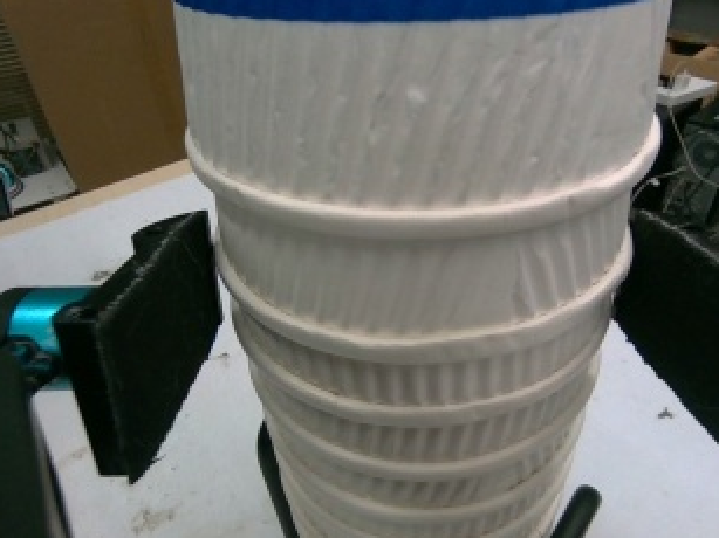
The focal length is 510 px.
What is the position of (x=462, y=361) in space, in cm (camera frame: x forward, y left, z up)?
(6.4, -1.3, -1.2)

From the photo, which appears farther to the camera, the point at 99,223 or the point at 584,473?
the point at 99,223

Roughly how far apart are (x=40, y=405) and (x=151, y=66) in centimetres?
165.5

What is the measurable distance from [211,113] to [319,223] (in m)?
0.020

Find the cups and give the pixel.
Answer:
(413, 291)

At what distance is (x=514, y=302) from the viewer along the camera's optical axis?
0.062 meters

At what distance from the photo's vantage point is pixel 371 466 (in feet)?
0.258

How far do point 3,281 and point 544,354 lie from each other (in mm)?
507

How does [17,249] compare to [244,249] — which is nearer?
[244,249]

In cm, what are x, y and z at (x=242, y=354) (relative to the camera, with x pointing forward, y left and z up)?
(36.0, 8.2, -6.0)

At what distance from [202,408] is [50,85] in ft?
5.668

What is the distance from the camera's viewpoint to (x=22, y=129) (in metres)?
2.012

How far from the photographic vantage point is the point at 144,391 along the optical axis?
0.078 metres

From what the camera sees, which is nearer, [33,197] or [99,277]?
[99,277]

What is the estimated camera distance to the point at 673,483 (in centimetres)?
25.9

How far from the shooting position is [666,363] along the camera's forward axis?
0.292 ft

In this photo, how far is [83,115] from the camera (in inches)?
67.95

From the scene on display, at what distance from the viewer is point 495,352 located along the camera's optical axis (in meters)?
0.064
